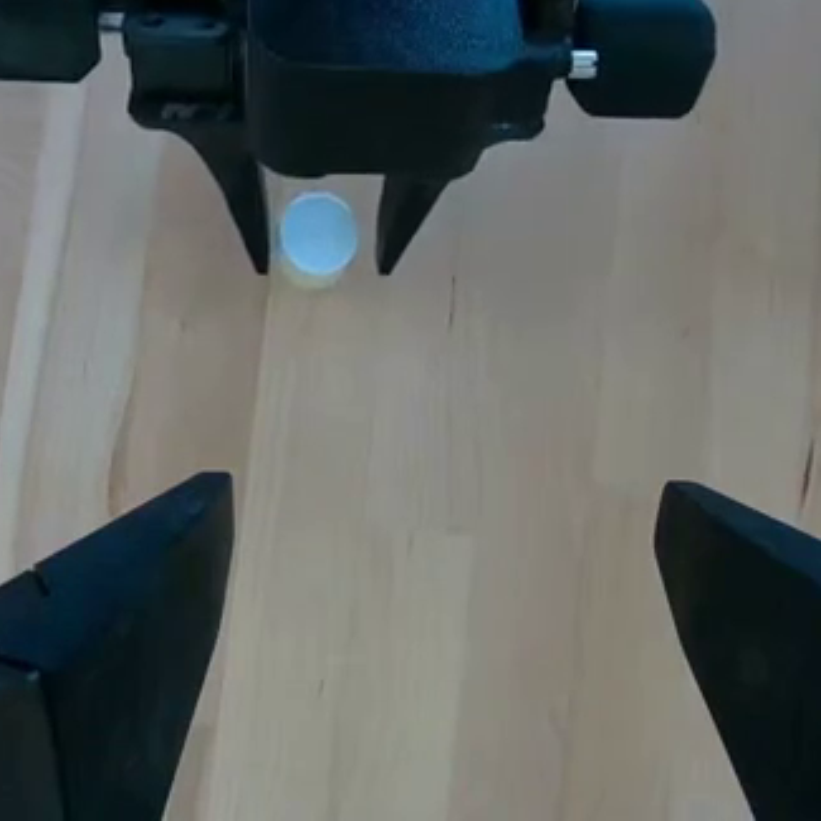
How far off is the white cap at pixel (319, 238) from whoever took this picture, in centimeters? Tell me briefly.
The camera sees the white cap at pixel (319, 238) at a depth of 27.1 centimeters.
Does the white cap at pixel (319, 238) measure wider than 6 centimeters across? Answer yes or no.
no
